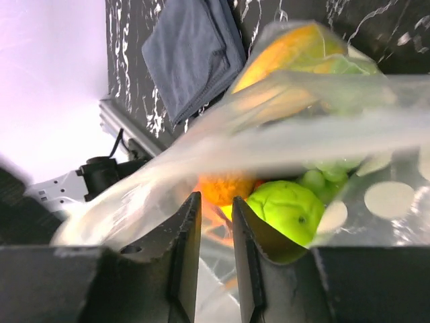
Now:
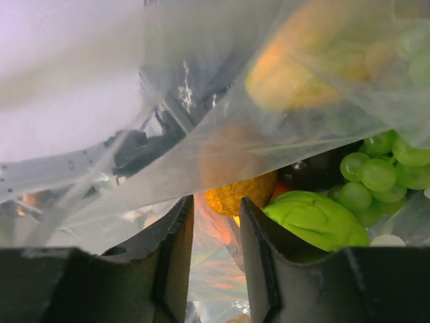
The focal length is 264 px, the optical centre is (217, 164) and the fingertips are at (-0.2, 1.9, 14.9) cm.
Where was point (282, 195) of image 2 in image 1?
[263, 185]
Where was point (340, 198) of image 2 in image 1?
[304, 183]
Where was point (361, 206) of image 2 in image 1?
[318, 187]
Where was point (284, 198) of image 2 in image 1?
[264, 186]
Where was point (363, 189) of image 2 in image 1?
[318, 173]
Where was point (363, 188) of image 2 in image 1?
[318, 173]
